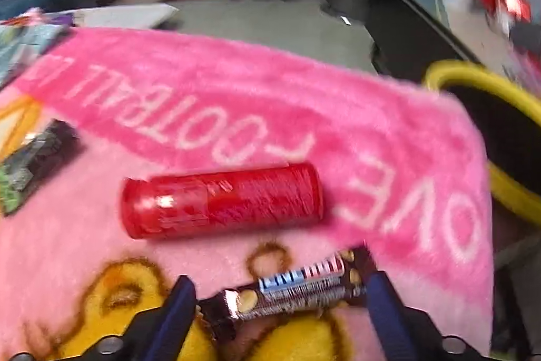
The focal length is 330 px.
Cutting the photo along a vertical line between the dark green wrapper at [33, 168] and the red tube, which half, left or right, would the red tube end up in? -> right
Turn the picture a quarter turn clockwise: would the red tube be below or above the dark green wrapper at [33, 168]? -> below
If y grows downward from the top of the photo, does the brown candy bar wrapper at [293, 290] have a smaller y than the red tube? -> no
